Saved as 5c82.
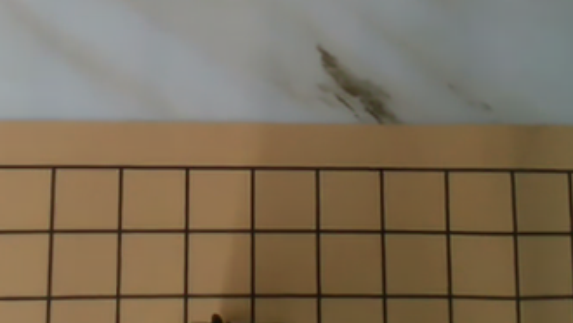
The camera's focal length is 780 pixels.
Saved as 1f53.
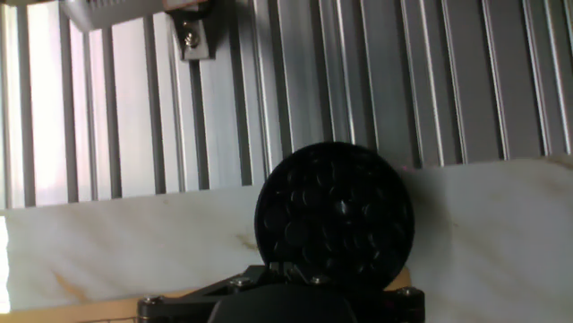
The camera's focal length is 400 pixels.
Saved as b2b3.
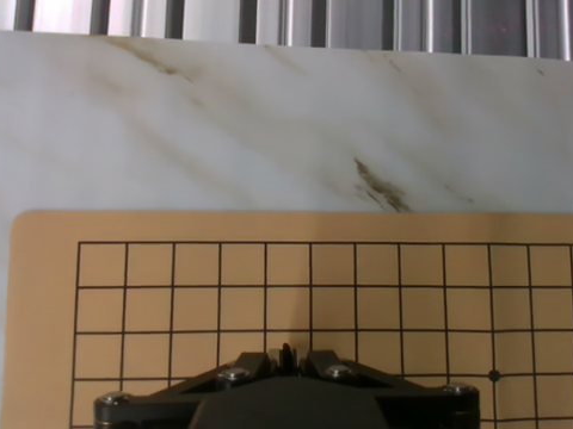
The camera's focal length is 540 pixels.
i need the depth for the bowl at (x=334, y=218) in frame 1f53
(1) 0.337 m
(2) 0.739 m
1
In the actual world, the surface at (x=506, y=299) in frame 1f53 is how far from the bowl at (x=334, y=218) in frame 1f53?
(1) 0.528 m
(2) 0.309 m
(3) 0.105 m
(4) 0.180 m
4
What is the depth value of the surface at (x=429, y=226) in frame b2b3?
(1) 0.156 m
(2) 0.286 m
2
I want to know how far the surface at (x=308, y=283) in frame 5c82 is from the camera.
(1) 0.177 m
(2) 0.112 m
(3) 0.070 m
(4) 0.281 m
4
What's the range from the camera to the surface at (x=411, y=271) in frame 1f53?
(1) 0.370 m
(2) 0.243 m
1
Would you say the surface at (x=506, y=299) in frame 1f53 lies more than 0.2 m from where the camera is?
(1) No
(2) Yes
2
